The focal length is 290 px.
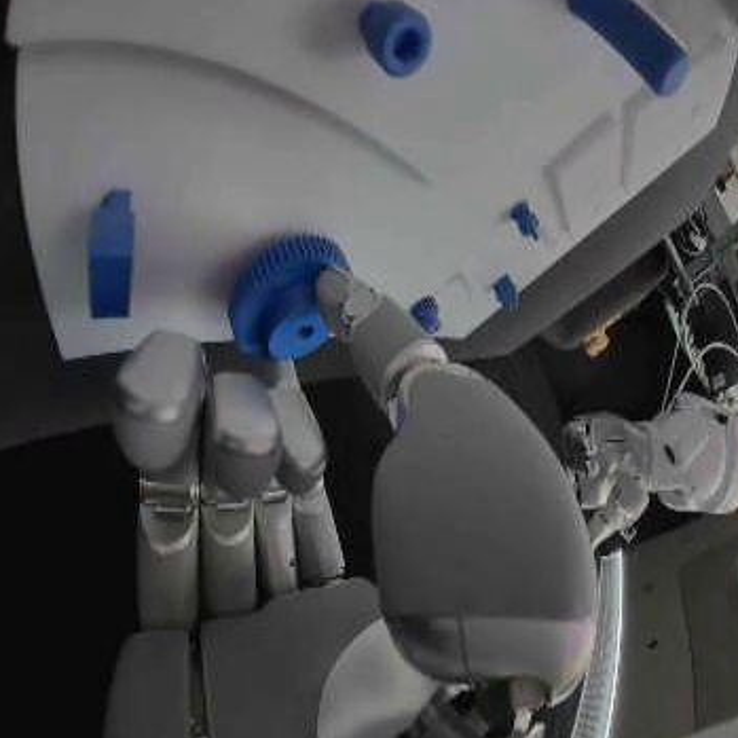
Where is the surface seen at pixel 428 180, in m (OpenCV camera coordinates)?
(0.027, -0.069, 0.121)

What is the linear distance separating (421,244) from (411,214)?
0.027 meters

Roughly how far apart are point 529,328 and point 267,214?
2.021ft

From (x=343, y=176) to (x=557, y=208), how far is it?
17.8 centimetres

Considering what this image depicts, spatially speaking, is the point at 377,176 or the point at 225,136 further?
the point at 377,176

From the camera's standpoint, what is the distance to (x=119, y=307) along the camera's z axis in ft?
0.201

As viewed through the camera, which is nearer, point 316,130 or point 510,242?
point 316,130

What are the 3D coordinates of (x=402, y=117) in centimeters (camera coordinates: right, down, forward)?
(1.3, -6.9, 8.6)

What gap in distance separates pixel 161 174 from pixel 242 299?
0.053 meters

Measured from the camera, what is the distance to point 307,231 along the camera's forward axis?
117mm

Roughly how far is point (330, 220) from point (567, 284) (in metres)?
0.450

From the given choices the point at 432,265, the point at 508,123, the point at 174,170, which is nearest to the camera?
the point at 174,170

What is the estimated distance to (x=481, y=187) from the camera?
137 millimetres

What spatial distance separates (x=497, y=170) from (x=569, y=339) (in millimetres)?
1313

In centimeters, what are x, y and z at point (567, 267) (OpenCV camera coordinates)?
(26.8, -11.7, 33.3)

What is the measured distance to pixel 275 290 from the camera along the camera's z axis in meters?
0.123

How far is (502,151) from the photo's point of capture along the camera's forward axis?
0.389 feet

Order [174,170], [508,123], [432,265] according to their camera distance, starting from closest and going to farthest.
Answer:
[174,170], [508,123], [432,265]

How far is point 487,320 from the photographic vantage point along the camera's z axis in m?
0.372

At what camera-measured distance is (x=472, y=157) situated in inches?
4.60

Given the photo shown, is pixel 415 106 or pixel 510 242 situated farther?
pixel 510 242

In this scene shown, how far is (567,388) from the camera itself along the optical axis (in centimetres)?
239.1

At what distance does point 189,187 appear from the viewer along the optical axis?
0.240ft
